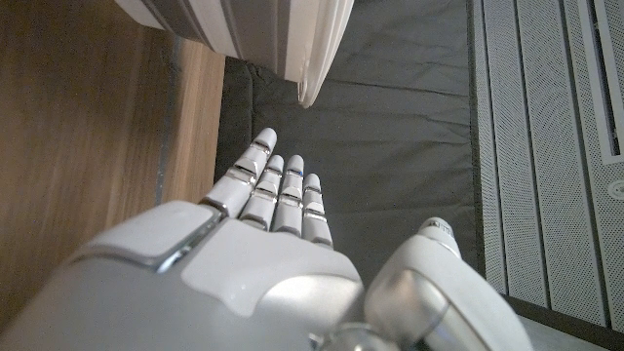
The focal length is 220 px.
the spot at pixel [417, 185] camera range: 696 millimetres
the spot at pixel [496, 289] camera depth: 1295 millimetres
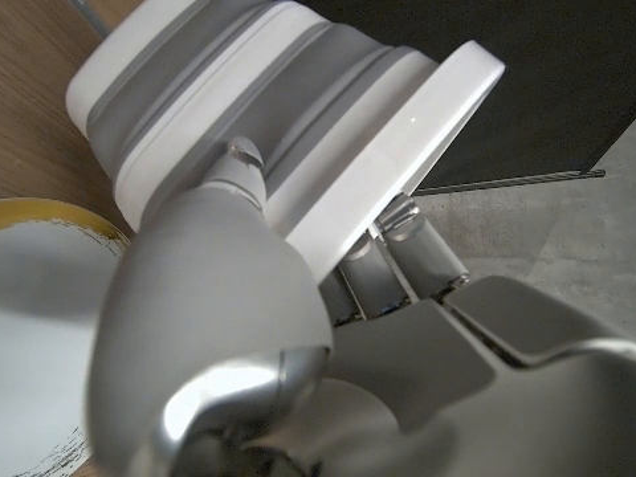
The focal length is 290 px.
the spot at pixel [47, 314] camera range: 280 millimetres
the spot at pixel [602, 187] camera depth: 1024 millimetres
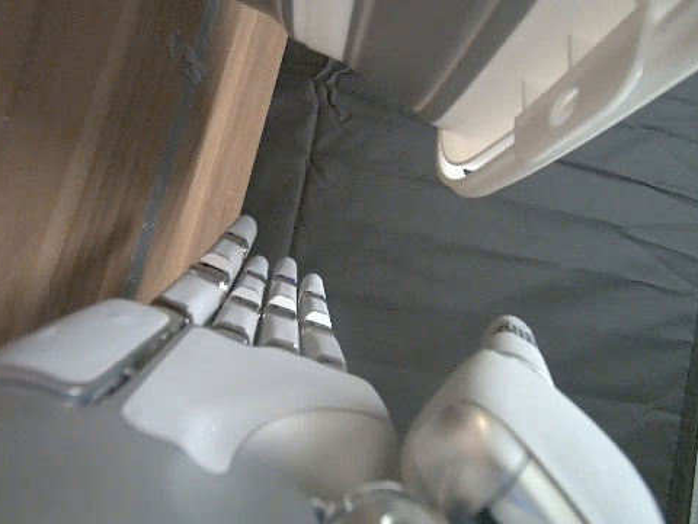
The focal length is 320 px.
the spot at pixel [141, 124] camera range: 185 millimetres
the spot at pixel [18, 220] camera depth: 118 millimetres
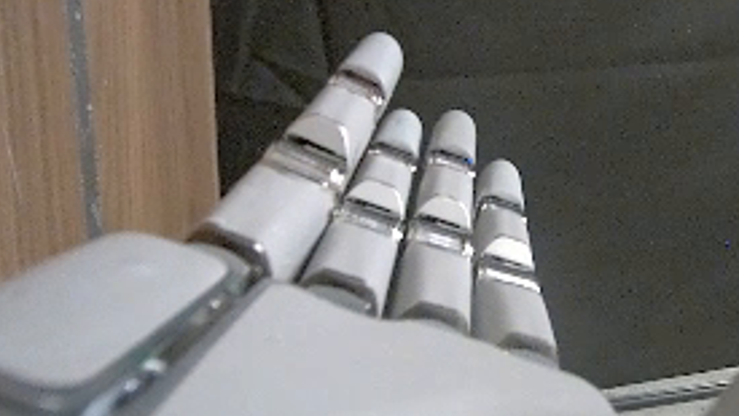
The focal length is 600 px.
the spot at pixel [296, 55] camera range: 621 millimetres
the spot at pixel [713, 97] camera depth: 627 millimetres
